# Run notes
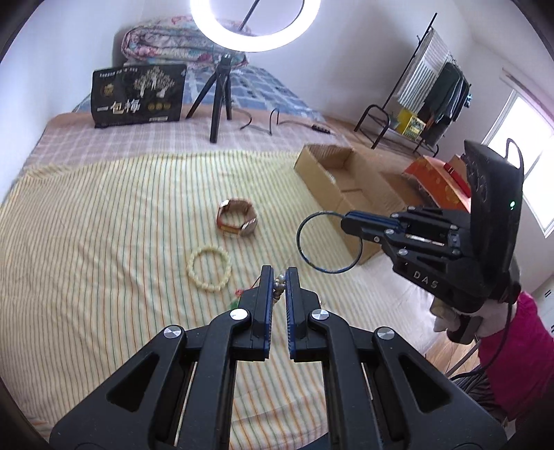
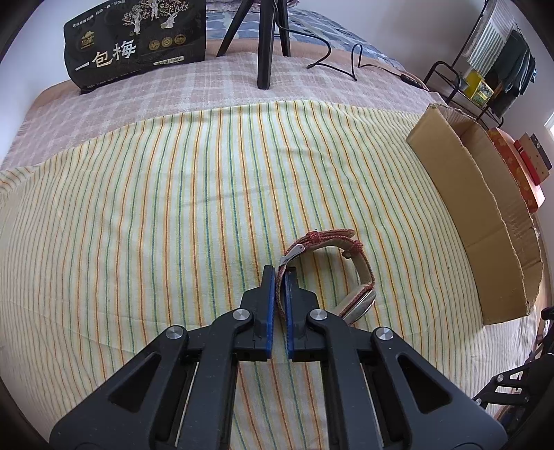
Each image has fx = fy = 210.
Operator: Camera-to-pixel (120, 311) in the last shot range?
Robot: Somewhere near 9.5 cm.
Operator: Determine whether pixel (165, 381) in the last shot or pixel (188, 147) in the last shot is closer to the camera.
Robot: Should be pixel (165, 381) in the last shot.
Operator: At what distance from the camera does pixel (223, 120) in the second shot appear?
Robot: I'd estimate 17.7 cm.
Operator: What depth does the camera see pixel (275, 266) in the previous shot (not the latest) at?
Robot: Depth: 28.5 cm.
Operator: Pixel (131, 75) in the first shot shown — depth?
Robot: Depth: 30.5 cm.
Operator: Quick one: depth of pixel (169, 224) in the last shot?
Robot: The camera is 12.6 cm from pixel (169, 224) in the last shot.
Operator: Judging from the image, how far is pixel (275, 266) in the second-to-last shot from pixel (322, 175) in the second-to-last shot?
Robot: Looks like 18.5 cm.
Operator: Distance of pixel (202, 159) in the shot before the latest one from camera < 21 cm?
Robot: No
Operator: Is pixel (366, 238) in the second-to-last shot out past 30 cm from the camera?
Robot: No
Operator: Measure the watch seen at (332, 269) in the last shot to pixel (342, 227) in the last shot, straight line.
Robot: They're about 3.3 cm apart.
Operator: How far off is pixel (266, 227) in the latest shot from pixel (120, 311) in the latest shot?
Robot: I get 11.2 cm.
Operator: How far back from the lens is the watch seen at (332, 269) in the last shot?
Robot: 13.1 cm, roughly.
